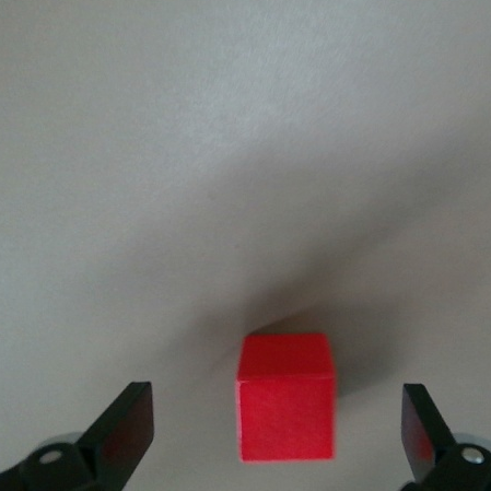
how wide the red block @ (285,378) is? 4.7 cm
